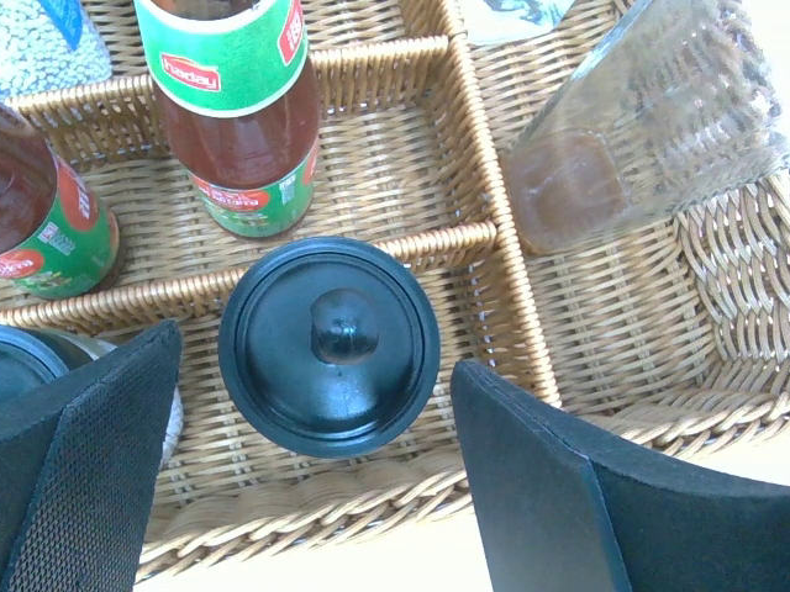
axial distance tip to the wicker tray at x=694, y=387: 52 millimeters
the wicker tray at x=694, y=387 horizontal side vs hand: right
